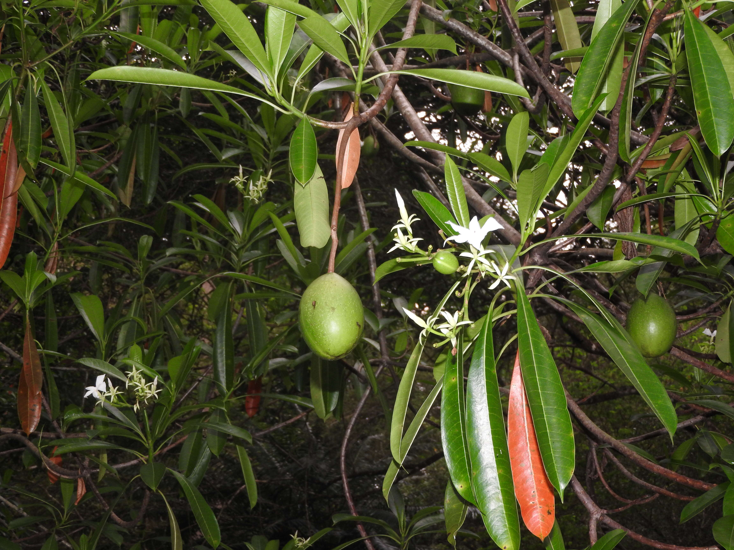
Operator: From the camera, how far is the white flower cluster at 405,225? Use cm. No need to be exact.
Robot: Approximately 69 centimeters.
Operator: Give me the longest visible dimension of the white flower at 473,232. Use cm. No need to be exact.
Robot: Approximately 5 centimeters.
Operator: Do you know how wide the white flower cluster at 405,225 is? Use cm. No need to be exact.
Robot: Approximately 3 centimeters.
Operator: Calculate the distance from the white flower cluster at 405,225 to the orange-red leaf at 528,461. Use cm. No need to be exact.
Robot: Approximately 24 centimeters.
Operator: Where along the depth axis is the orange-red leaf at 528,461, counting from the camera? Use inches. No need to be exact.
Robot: Approximately 27 inches.
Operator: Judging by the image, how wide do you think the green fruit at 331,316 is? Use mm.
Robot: Approximately 67 millimeters.
